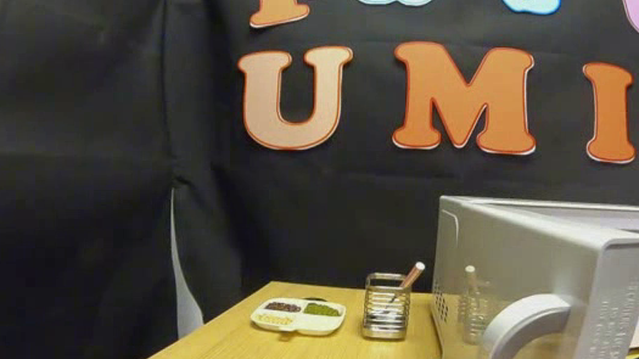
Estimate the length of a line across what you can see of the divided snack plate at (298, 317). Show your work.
True size ≈ 17.1 cm
Edge pixels: (251, 314), (344, 318)
Apparent size = √((344 - 251)² + (318 - 314)²) = 93 px
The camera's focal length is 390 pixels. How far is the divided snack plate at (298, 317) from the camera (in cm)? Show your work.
Distance from the camera = focal length × true size / apparent size = 390 × 17.1 / 93 = 71.7 cm
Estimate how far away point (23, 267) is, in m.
0.57
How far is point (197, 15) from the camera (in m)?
1.08
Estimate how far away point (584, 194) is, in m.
0.84
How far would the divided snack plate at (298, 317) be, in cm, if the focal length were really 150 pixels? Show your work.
Distance from the camera = focal length × true size / apparent size = 150 × 17.1 / 93 = 27.6 cm
